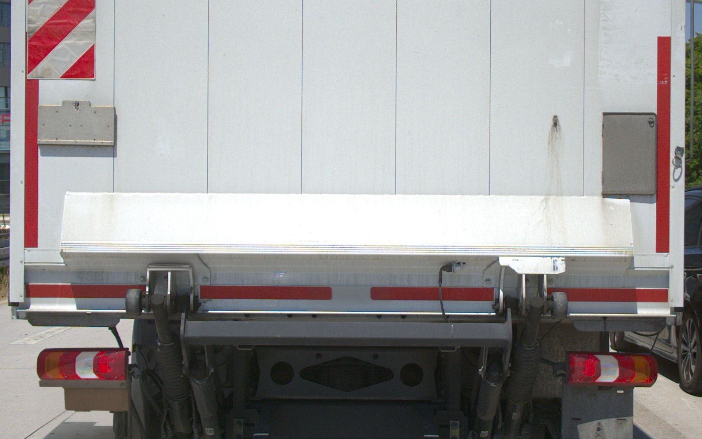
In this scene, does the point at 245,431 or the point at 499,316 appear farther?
the point at 245,431

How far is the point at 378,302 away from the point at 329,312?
1.47ft

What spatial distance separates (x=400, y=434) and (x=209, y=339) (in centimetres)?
200

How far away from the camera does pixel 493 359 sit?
6974 millimetres

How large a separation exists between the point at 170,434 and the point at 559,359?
187 cm

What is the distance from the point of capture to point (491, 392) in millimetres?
6836

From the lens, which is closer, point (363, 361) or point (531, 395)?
point (363, 361)

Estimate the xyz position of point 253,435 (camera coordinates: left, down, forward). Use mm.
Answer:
(391, 898, 5138)

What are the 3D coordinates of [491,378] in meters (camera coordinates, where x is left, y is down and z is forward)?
(-0.78, 0.88, 6.81)

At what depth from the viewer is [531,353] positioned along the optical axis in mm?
5849

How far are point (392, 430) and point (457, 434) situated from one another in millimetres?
274

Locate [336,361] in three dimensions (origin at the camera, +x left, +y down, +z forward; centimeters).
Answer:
(5, 60, 516)

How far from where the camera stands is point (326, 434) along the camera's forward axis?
526cm

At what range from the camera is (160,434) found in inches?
206

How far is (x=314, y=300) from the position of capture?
4644 millimetres

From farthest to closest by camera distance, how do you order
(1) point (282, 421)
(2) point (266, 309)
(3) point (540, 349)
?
1. (3) point (540, 349)
2. (1) point (282, 421)
3. (2) point (266, 309)

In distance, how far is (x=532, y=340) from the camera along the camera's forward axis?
5753 millimetres

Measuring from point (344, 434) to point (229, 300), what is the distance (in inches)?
37.7

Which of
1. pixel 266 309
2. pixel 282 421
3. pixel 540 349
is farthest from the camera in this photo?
pixel 540 349

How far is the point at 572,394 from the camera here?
5.68m

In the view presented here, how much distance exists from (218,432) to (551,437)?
131cm

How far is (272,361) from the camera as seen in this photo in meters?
5.05

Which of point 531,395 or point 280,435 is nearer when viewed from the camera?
point 280,435
